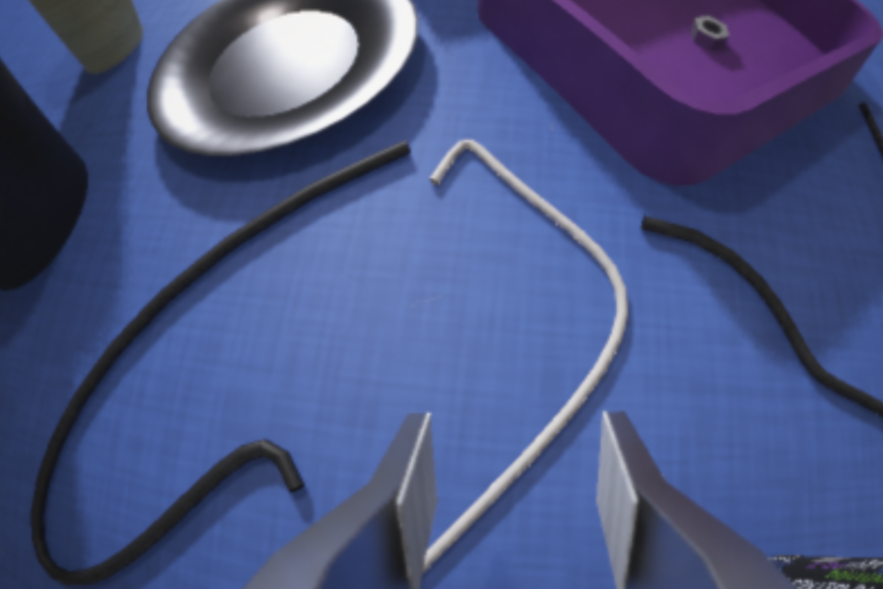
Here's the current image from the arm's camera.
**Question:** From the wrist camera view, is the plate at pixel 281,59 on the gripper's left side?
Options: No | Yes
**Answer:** Yes

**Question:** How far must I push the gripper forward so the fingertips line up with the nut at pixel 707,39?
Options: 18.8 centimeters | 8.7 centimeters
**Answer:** 18.8 centimeters

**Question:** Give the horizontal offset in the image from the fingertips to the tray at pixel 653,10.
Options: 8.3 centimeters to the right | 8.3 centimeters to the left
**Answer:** 8.3 centimeters to the right

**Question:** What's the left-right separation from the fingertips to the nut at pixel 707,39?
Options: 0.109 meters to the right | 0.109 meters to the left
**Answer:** 0.109 meters to the right

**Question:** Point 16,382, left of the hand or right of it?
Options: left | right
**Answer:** left

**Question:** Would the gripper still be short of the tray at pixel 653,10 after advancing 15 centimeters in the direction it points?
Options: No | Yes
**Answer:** Yes

